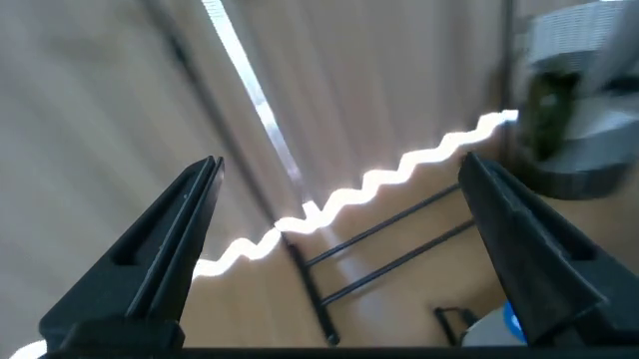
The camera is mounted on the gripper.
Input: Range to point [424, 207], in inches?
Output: Estimated at 48.0 inches.
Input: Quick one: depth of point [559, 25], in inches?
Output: About 41.2 inches.
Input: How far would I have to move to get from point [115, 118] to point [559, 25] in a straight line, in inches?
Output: 54.1 inches
